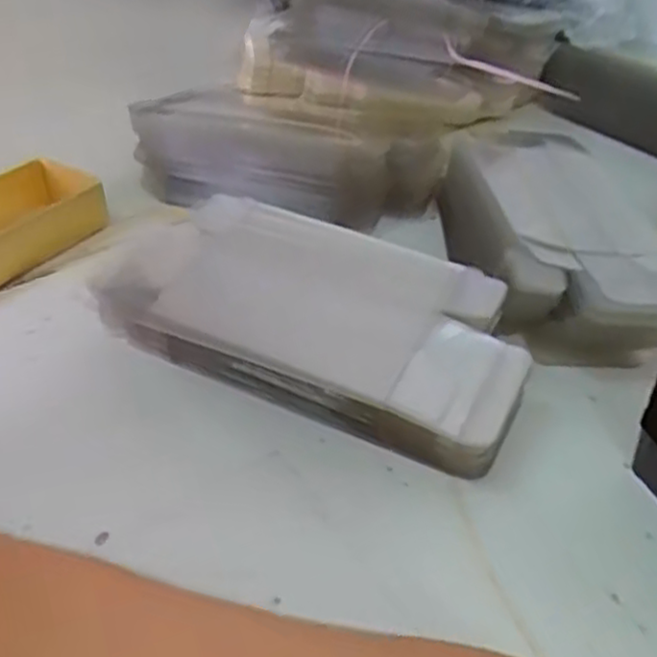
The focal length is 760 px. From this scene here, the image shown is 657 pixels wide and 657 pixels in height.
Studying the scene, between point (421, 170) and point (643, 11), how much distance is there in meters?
0.283

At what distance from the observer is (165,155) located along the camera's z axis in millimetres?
489

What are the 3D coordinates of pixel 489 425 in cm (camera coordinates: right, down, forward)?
(6.3, 3.8, 29.8)

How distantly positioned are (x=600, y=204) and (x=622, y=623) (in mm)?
295

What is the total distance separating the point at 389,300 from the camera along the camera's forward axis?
13.16 inches

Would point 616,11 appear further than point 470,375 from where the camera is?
Yes

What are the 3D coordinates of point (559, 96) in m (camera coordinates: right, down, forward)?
(0.153, -0.154, 0.502)

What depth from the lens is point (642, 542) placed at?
0.969ft

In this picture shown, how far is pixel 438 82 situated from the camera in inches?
20.18

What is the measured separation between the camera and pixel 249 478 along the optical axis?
323 mm

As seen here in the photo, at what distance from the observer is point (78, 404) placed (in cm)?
34.7

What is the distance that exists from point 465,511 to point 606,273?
5.76 inches

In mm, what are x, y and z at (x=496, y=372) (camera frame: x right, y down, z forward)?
(69, 18, 313)

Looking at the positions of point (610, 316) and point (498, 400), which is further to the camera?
point (610, 316)

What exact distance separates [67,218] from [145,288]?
0.109 meters

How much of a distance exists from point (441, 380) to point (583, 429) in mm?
77

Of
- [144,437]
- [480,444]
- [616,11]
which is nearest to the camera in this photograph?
[480,444]

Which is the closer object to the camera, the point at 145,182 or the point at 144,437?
the point at 144,437

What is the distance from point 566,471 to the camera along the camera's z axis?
0.319 m

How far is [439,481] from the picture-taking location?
0.316 m

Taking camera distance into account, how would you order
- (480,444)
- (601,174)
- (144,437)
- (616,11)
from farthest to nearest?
1. (616,11)
2. (601,174)
3. (144,437)
4. (480,444)

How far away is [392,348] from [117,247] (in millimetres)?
183

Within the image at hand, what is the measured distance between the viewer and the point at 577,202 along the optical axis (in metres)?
0.488
